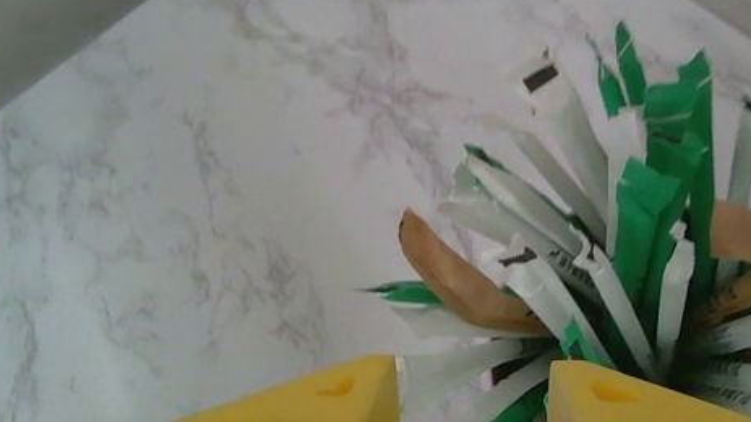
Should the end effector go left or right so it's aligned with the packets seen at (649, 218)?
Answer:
Right.
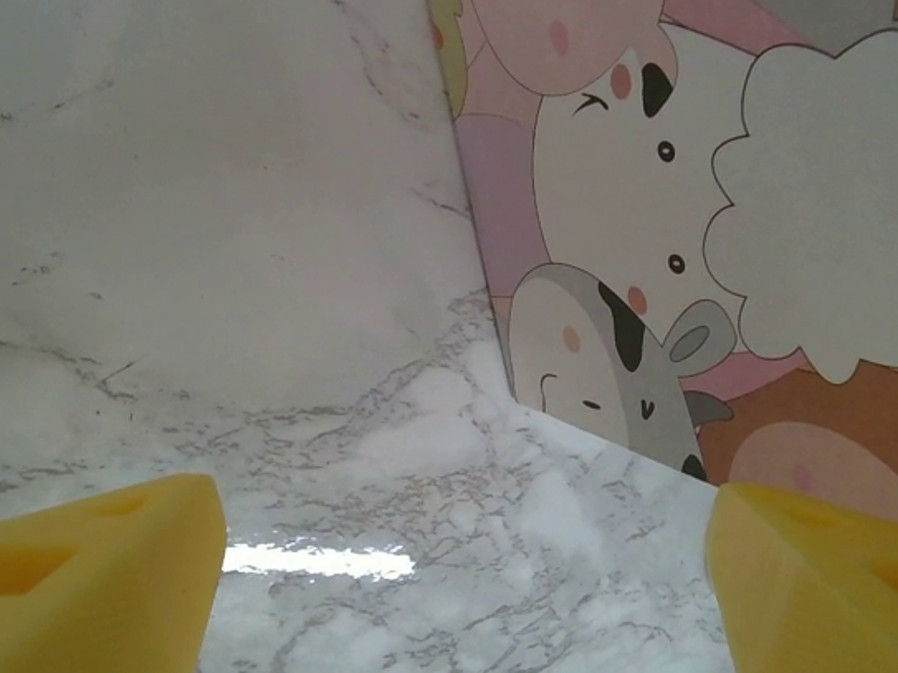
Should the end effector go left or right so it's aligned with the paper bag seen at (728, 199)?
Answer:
Right.
